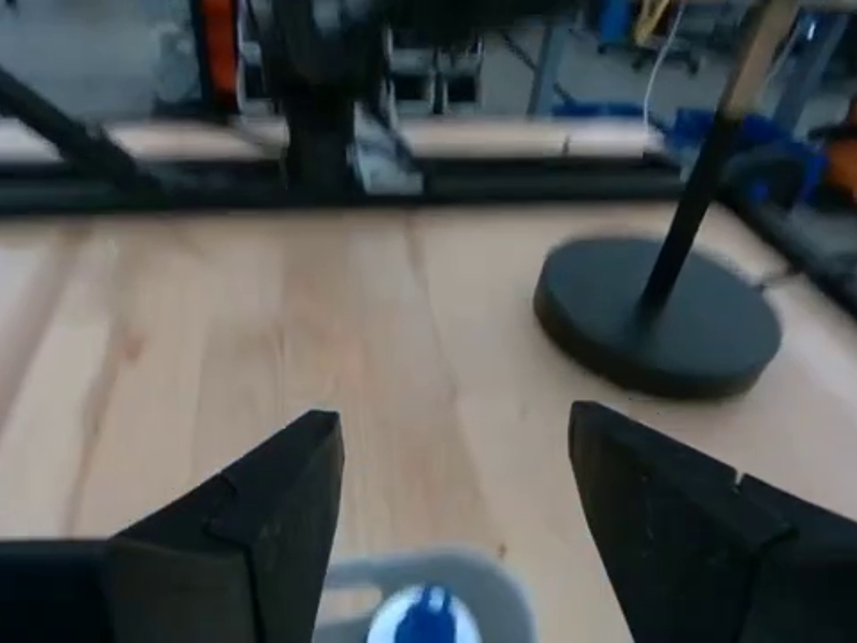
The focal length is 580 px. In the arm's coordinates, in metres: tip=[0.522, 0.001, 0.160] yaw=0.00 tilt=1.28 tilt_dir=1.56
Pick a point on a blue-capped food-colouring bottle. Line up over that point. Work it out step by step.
Blue-capped food-colouring bottle: at (418, 618)
Going straight down, the gripper lands: below the picture
Offset right in the picture ≈ -0.005 m
Offset up in the picture ≈ -0.015 m (measured in the arm's xy plane; from this camera angle, the point appears above the landing spot)
Picture right, in the arm's axes = (cos(yaw), sin(yaw)) = (cos(0.00), sin(0.00)) = (1.000, 0.000)
Picture up, in the arm's axes = (-sin(yaw), cos(yaw)) = (0.000, 1.000)
Move = offset right × picture right + offset up × picture up = -0.005 × (1.000, 0.000) + (-0.015) × (0.000, 1.000) = (-0.005, -0.015) m
Target = tip + move = (0.522, 0.001) + (-0.005, -0.015) = (0.517, -0.014) m
Distance to move = √((-0.005)² + (-0.015)²) = 0.016 m
Lined up before the move (within 0.02 m)? 0.016 < 0.02, so yes
